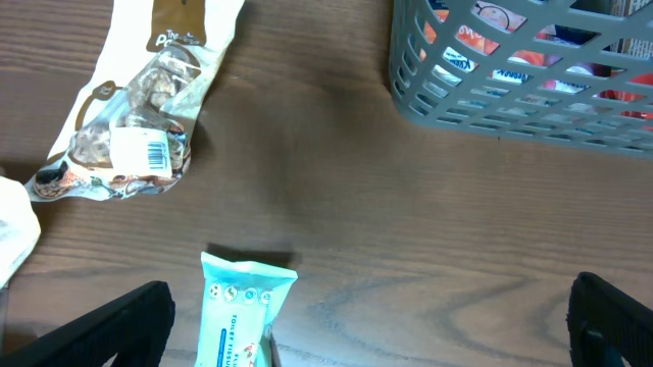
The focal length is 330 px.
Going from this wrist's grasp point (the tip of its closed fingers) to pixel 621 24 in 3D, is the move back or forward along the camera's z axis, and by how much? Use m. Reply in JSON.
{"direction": "forward", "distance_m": 0.047}

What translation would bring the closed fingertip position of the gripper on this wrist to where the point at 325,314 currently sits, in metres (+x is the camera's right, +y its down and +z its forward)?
(-0.002, 0.085, 0.206)

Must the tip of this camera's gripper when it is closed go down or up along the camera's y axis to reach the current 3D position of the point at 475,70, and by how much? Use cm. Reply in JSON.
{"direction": "up", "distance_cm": 10.3}

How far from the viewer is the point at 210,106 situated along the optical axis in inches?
12.91

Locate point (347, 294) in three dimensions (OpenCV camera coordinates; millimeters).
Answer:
(17, 101, 306)

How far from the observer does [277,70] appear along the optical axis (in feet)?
1.119

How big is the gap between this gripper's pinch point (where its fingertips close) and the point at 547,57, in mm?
190

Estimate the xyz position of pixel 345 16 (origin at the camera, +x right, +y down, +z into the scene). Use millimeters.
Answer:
(17, -183, 360)

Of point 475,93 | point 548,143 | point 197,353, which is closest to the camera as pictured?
point 475,93

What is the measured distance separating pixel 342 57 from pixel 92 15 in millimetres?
260

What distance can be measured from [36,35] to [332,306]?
39.3cm

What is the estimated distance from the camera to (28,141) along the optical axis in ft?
1.004

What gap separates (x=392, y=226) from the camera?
1.053 ft

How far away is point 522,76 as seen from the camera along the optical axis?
21.4cm

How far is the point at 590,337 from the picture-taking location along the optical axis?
0.076 meters

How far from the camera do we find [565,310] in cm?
32.1

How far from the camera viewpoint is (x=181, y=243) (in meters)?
0.301

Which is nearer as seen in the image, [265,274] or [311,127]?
[265,274]

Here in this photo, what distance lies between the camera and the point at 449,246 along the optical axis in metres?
0.322

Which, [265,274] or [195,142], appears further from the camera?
[195,142]

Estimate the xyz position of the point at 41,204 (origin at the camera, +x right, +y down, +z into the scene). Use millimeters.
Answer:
(-261, 18, 297)

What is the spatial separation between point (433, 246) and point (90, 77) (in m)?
0.374

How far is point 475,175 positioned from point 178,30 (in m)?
0.332

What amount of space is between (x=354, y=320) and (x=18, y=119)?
0.366 meters

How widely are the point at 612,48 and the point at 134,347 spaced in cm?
24.5

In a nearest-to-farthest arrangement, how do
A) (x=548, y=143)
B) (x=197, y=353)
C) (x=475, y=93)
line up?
(x=475, y=93) → (x=197, y=353) → (x=548, y=143)

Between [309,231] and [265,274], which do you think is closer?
[265,274]
